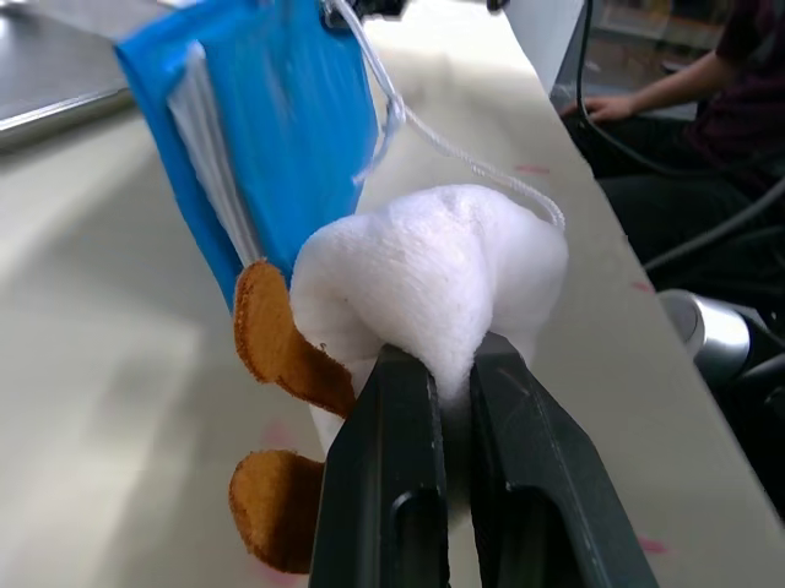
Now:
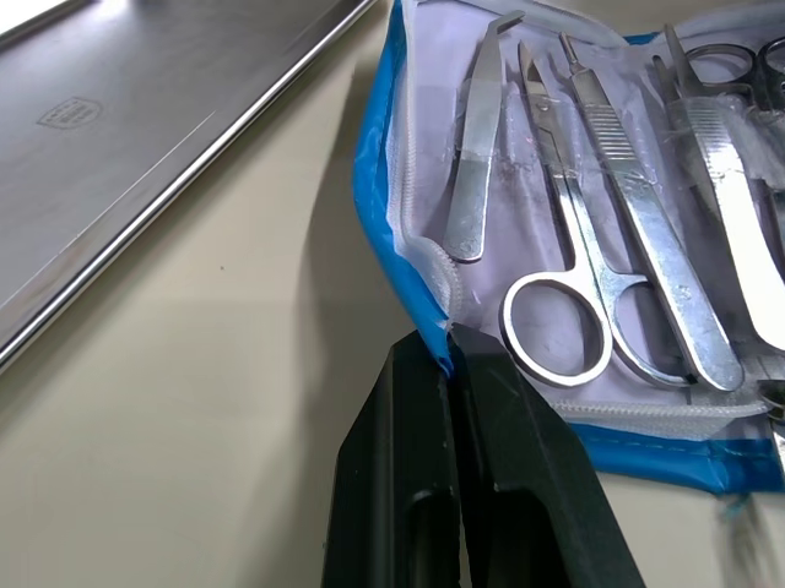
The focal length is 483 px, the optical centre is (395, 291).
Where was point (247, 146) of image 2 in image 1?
[51, 141]
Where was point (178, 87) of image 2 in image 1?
[15, 94]
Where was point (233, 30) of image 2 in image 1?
[86, 67]
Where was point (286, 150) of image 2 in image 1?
[82, 149]
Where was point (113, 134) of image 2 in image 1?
out of view
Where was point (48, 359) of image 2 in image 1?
out of view
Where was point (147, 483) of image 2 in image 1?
out of view
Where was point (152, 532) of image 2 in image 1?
out of view
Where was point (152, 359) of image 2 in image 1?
out of view
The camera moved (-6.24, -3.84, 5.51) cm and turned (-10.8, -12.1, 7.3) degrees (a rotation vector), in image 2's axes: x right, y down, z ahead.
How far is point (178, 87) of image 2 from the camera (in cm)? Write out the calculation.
In image 1: (15, 94)
Lens distortion: too large to triangulate
Depth by eye ≈ 19.6 cm
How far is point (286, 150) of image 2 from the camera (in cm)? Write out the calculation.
In image 1: (82, 149)
Lens distortion: small
Corrected for the turn = (82, 149) rotated by (10.8, 12.1, -7.3) degrees = (177, 100)
Parallax in x = 177 - 286 = -109 px
Pixels from centre = 177 - 395 = -218 px
Depth = (focal length · move right - pixels from centre · move ahead) / parallax = (483 · (-6.24) - (-218) · 5.51) / (-109) = (-3013.92 - (-1201.18)) / (-109) = -1812.74 / (-109) = 16.6 cm
